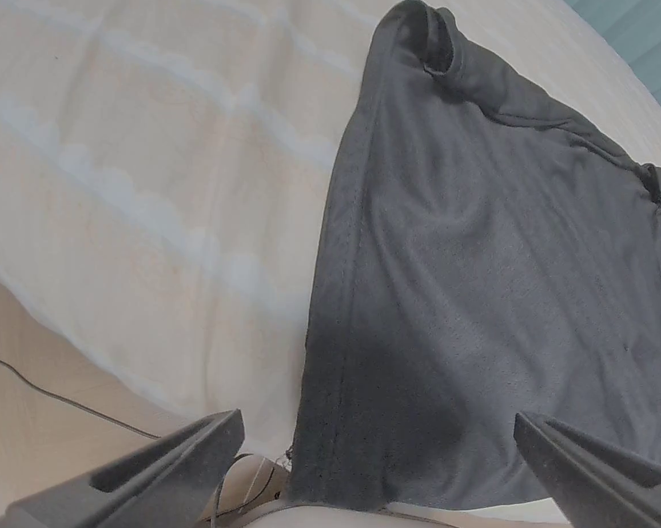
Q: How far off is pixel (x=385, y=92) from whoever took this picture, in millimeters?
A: about 166 millimeters
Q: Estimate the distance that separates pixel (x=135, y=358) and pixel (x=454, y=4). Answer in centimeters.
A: about 43.2 centimeters
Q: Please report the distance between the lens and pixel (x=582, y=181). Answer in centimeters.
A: about 21.1 centimeters
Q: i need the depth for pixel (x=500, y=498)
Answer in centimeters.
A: about 11.4 centimeters
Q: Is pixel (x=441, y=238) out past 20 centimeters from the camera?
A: nope
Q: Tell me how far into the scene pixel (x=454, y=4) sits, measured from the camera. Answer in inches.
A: about 10.2 inches
